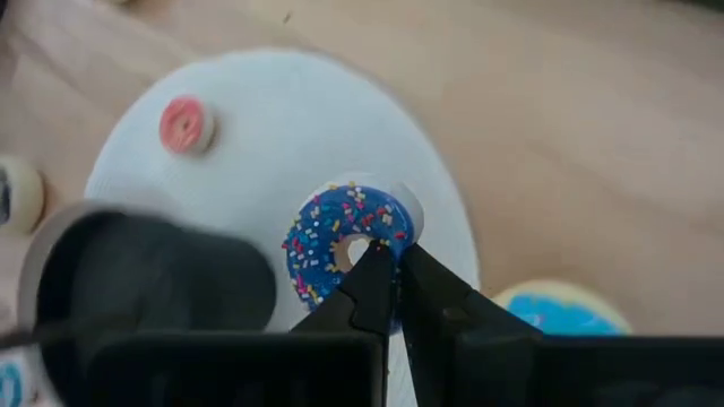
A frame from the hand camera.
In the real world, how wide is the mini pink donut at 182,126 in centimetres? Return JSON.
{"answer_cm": 4.4}
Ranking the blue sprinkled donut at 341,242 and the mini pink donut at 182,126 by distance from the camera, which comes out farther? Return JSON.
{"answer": "mini pink donut"}
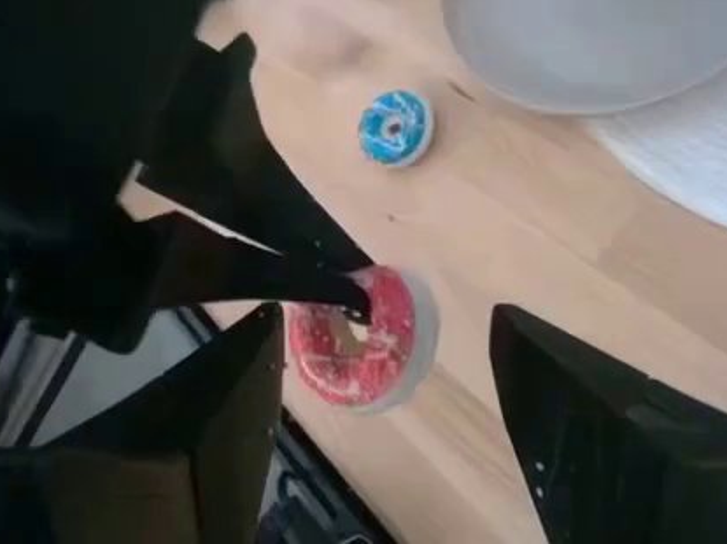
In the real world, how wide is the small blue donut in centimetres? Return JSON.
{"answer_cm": 4.7}
